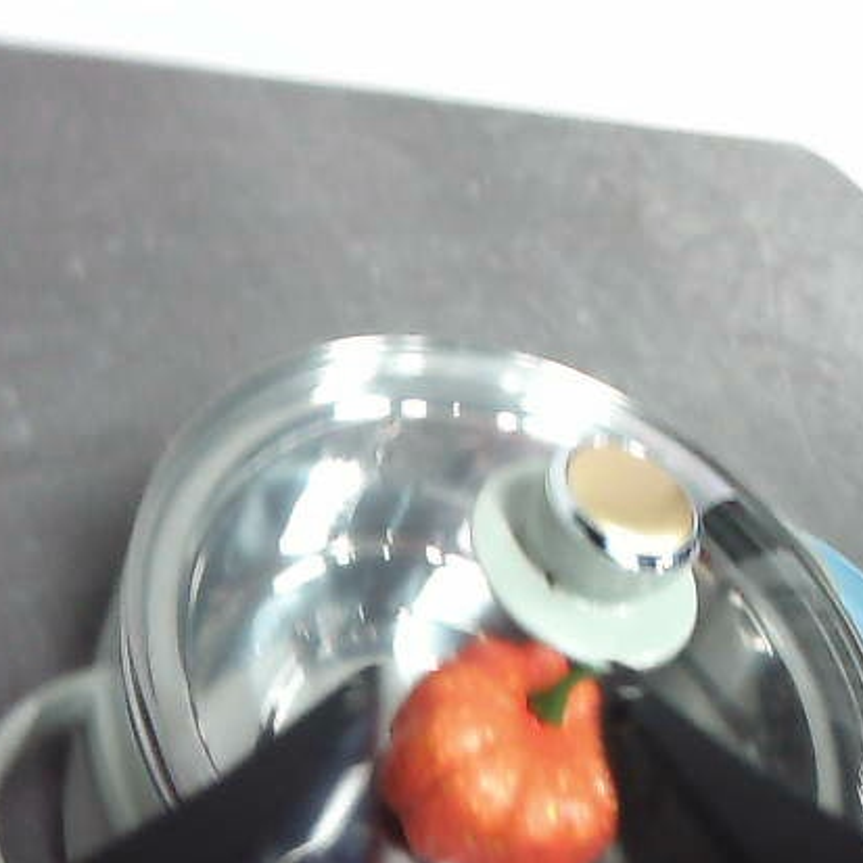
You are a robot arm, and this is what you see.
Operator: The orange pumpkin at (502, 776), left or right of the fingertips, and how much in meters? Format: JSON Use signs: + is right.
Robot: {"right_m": 0.003}
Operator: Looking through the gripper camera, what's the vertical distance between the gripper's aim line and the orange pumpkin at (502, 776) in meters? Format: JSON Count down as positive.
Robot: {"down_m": 0.108}
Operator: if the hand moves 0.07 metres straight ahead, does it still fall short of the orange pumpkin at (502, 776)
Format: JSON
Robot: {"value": true}
